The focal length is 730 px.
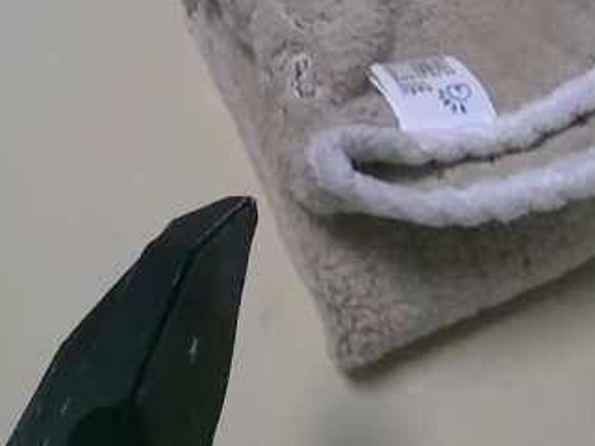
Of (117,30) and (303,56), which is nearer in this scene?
(303,56)

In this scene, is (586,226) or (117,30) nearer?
(586,226)

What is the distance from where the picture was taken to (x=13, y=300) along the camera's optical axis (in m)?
0.197

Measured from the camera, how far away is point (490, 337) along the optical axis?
18.5cm

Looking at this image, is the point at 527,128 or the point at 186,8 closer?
the point at 527,128

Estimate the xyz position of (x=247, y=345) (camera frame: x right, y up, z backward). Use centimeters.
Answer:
(-1.2, -3.0, -18.9)

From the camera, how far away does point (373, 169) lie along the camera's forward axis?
0.168 metres

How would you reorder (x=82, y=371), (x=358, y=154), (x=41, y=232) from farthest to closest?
(x=41, y=232), (x=358, y=154), (x=82, y=371)

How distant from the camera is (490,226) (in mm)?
178

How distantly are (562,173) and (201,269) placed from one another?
0.312ft

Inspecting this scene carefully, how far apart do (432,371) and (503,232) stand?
3.8 cm

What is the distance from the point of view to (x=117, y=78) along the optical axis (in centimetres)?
24.1

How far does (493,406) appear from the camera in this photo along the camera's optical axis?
176 mm

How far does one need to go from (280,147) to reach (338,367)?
0.057 meters

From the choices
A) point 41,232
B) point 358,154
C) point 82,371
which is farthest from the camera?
point 41,232

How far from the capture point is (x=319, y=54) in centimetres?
18.8

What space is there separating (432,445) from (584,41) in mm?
107

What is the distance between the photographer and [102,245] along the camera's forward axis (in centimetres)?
20.6

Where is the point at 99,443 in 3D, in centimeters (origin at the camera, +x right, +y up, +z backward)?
(-2.0, -2.2, -7.9)

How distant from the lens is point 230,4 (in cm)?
21.4

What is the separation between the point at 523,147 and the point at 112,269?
0.112m

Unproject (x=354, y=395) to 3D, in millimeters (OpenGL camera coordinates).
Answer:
(14, -41, -180)

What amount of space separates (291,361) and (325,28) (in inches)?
3.41
